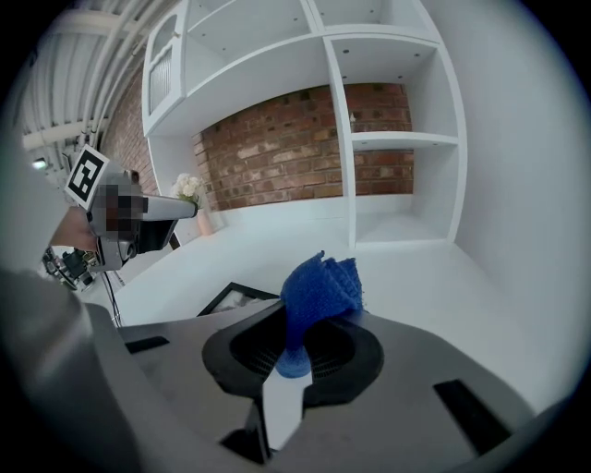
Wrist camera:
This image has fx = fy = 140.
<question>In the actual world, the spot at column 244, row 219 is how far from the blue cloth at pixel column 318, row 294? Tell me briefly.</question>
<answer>Approximately 652 millimeters.</answer>
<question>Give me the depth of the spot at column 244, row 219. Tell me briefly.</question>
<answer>About 661 millimeters.</answer>
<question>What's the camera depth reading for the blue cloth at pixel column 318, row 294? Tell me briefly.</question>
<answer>75 millimeters or so.</answer>
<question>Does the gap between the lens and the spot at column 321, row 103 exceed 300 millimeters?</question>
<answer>Yep</answer>
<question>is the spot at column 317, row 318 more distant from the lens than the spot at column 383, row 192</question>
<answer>Nope</answer>
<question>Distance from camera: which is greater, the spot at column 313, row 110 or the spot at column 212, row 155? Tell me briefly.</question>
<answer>The spot at column 212, row 155 is farther.</answer>
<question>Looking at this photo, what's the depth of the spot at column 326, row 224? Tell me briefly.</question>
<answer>I'd say 495 millimeters.</answer>
